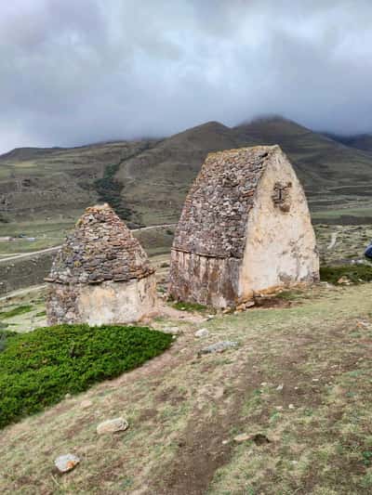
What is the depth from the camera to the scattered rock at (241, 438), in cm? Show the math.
Edge pixels: (233, 440), (251, 435)
Real size across the view ≈ 25.5 cm
Size in pixels = sqrt((251 - 233)^2 + (440 - 435)^2) = 19 px
Focal length ≈ 390 px
Distance = focal length * real size / size in pixels = 390 * 25.5 / 19 = 523.4 cm
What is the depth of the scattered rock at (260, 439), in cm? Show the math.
Edge pixels: (251, 440), (269, 440)
Real size across the view ≈ 24.8 cm
Size in pixels = 269 - 251 = 18 px
Distance = focal length * real size / size in pixels = 390 * 24.8 / 18 = 537.3 cm
